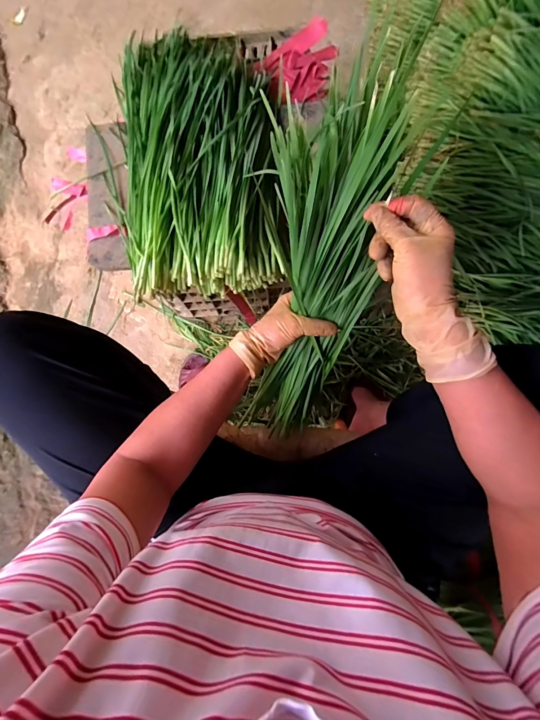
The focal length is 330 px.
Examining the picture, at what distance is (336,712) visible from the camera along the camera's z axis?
0.166 m

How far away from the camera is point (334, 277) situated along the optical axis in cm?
37.2

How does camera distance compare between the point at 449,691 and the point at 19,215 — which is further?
the point at 19,215

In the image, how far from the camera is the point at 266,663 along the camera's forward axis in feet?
0.589

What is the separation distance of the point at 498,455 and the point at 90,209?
644 millimetres

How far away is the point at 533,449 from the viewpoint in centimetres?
27.0

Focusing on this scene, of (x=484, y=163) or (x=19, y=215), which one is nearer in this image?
(x=484, y=163)

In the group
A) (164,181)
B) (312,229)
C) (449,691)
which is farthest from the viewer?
(164,181)

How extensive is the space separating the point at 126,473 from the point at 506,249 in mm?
729

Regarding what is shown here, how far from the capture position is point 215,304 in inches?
28.79

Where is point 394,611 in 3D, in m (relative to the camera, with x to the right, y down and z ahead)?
(0.075, 0.152, 0.199)

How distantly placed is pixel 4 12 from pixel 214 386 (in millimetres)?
1472

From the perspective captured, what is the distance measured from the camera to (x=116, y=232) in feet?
1.727

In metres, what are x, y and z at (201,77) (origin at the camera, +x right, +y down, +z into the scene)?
(-0.108, -0.444, 0.517)

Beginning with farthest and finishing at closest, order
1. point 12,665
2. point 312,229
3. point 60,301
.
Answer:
point 60,301, point 312,229, point 12,665

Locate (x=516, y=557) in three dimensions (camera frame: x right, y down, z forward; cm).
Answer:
(20.0, 16.0, 26.7)

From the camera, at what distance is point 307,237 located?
34.5cm

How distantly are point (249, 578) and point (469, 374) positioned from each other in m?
0.235

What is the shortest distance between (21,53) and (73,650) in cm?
148.2

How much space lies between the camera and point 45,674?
0.143 meters

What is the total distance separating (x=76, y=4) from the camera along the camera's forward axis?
3.306 feet

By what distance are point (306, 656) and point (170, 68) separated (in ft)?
2.389

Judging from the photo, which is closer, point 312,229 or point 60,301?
point 312,229
